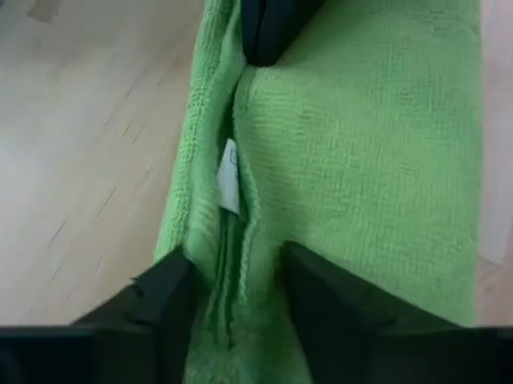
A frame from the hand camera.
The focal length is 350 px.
how far forward must the claw go to be level with the lime green towel located at column 351, row 122
Answer in metres. Roughly is fine.
=> 0.02
For the gripper to line up with the lime green towel located at column 351, row 122, what vertical move in the tool frame is needed, in metres? Roughly is fine. Count up as positive.
=> +0.04
Based on the wrist camera, what up or down move of the end effector aligns it with the small white care label located at column 228, row 175, in metres? Roughly is fine. Positive means up.
=> +0.03
The lime green towel located at column 351, row 122 — left of the gripper or not?
=> no
